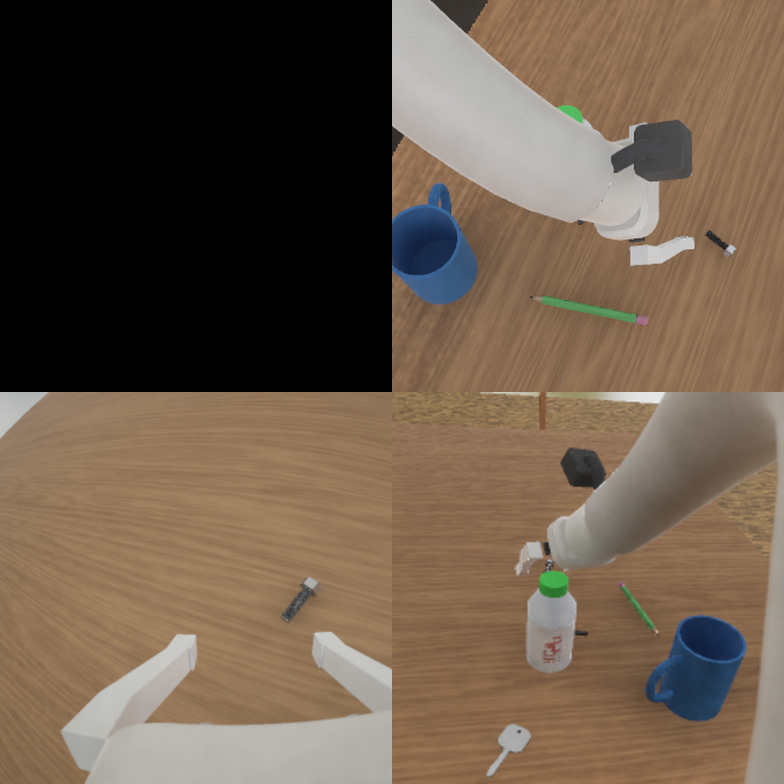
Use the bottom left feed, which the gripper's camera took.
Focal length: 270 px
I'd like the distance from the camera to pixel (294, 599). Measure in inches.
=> 6.8 in.
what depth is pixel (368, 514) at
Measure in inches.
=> 7.4 in.
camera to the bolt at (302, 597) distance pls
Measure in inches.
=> 6.7 in.
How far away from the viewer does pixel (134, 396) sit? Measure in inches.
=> 18.0 in.
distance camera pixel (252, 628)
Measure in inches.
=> 7.2 in.
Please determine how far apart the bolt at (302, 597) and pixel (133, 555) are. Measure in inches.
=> 6.1 in.
